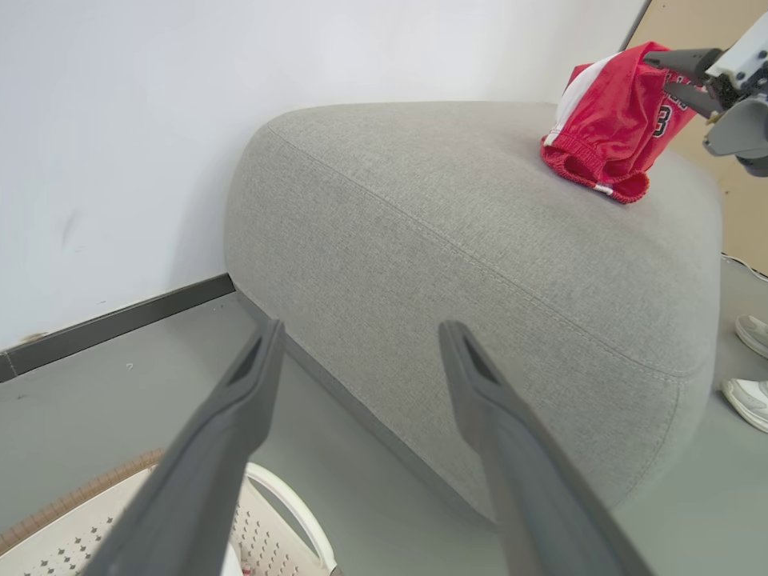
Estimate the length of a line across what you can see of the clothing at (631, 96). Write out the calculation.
Physical size: about 15.6 cm
Endpoints: (591, 188), (655, 43)
Size in pixels = sqrt((655 - 591)^2 + (188 - 43)^2) = 158 px
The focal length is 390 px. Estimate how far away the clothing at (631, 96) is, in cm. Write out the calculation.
Distance = focal length * physical size / size in pixels = 390 * 15.6 / 158 = 38.5 cm
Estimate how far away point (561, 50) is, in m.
1.04
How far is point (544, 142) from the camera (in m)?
0.46
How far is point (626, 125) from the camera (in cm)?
40.5
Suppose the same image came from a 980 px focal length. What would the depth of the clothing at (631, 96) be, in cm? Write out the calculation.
Distance = focal length * physical size / size in pixels = 980 * 15.6 / 158 = 96.8 cm
